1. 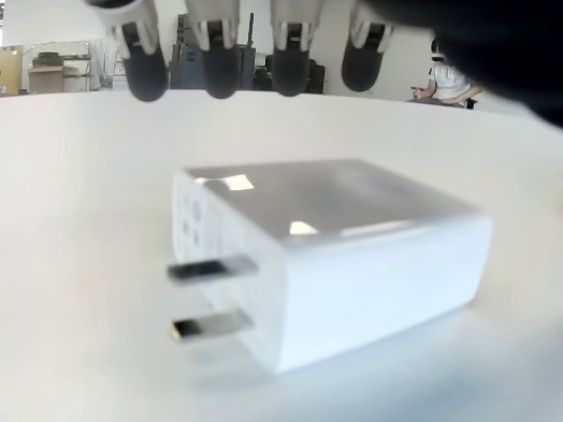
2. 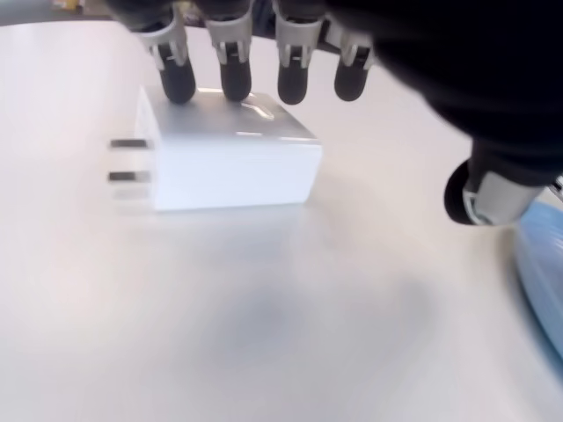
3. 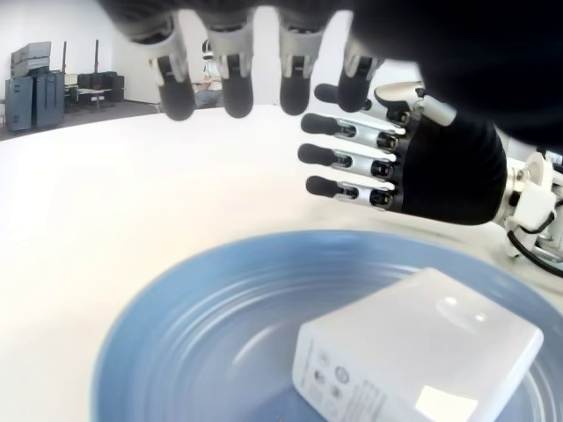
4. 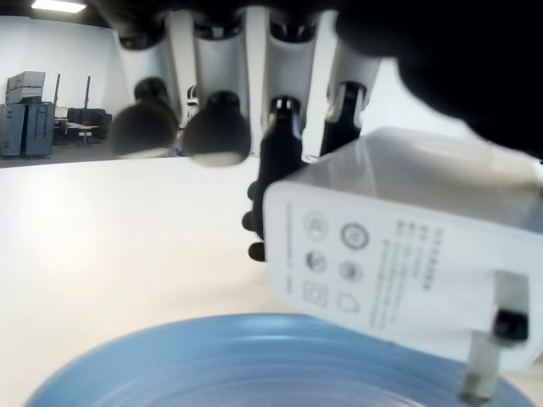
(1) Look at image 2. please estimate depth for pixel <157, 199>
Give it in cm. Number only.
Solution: 12.3
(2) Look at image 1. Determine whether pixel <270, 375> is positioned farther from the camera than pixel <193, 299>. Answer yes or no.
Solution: No
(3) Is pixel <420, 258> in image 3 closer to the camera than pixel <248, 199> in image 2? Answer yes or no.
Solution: No
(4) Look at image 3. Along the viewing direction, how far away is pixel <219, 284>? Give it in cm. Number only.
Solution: 13.9
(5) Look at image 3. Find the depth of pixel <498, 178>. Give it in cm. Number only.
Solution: 15.9
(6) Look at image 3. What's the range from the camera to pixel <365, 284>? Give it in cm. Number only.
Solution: 16.2
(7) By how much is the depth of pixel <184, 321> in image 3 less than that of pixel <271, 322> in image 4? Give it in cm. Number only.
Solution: 2.2
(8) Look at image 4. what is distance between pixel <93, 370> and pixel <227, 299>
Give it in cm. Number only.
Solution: 11.1
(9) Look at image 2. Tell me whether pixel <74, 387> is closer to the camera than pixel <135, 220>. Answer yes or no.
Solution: Yes
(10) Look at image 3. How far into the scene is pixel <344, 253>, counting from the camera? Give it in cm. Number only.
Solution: 16.8
